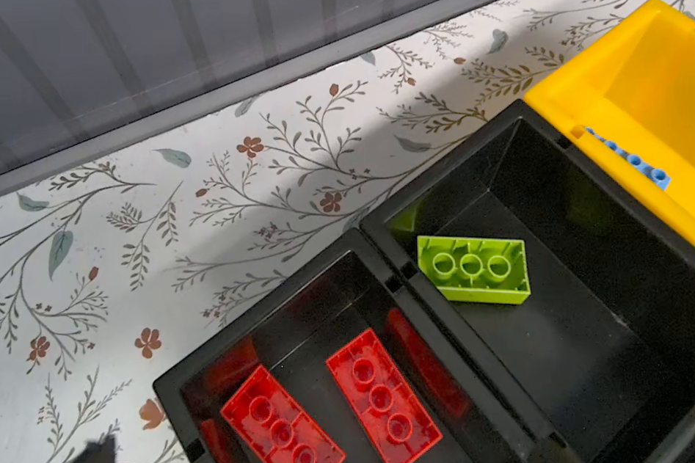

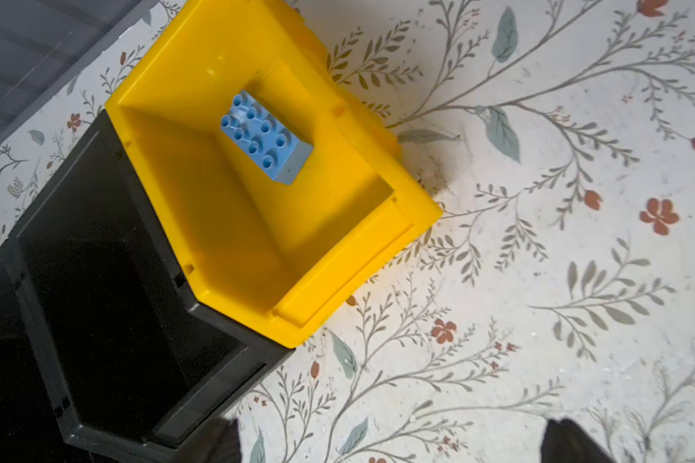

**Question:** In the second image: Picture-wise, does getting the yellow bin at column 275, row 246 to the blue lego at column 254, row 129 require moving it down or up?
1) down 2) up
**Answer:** 2)

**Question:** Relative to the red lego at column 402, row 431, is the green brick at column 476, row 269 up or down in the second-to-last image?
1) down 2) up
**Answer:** 2)

